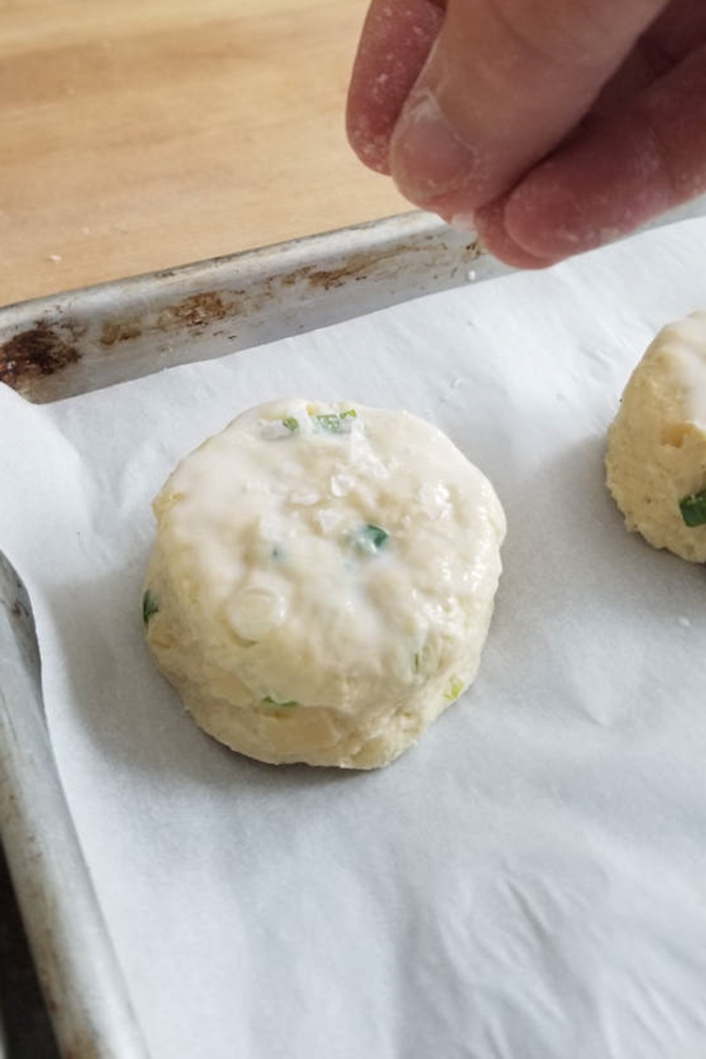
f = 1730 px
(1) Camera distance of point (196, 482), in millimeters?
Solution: 321
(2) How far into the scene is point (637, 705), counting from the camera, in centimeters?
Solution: 32.8
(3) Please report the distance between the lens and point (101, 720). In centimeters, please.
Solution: 30.9
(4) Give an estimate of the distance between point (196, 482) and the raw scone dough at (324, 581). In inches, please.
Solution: 1.3
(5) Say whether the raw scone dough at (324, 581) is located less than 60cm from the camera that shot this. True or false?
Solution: True.
